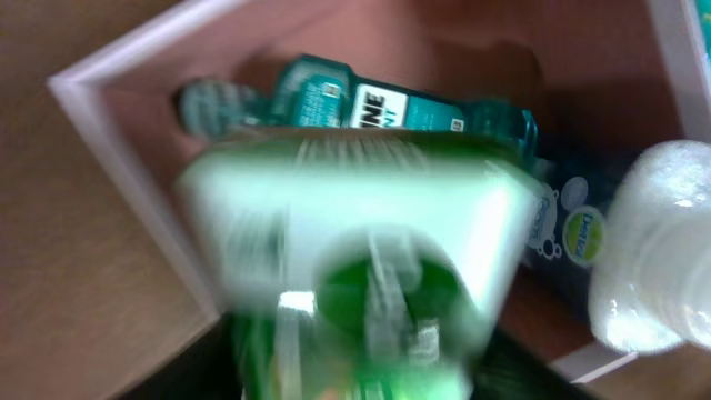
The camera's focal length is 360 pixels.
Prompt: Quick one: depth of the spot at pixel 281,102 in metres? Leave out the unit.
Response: 0.173

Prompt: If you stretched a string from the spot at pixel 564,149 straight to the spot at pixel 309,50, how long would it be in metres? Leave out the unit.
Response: 0.162

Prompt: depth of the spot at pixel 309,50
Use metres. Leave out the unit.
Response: 0.199

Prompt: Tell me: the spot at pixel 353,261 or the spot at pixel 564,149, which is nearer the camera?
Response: spot at pixel 353,261

